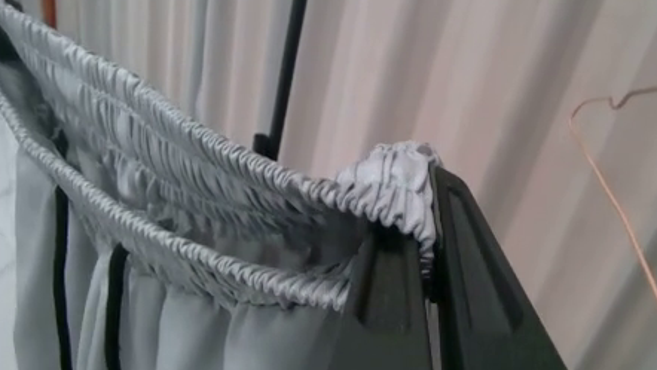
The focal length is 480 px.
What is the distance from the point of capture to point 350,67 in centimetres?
166.2

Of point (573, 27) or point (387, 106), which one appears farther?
point (387, 106)

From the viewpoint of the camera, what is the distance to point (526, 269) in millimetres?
1274

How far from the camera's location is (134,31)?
2503 mm

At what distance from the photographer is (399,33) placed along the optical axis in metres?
1.422

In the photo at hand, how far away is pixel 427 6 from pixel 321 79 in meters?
0.518

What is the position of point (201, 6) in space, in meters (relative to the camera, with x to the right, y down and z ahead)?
(-0.508, -0.722, 2.018)

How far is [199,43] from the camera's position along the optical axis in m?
2.072

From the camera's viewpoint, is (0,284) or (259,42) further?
(259,42)

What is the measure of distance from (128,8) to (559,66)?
2.134 m

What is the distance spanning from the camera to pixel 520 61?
3.911 ft

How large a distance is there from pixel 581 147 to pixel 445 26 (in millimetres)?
534

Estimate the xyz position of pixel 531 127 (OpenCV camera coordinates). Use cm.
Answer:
(52.3, -15.0, 119.4)

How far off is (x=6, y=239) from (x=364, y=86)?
1.250 meters

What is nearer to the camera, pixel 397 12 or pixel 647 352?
pixel 647 352

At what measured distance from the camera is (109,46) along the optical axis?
2.737m

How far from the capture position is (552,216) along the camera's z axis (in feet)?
3.940

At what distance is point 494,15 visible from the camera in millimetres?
1234

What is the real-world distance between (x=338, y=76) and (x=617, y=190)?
0.999 metres

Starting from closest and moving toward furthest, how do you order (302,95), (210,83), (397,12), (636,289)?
(636,289) → (397,12) → (302,95) → (210,83)

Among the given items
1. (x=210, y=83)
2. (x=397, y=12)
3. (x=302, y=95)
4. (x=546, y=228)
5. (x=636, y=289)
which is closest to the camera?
(x=636, y=289)

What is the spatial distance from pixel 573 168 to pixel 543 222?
16.7 centimetres

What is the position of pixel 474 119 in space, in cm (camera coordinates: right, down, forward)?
(41.2, -18.4, 132.1)
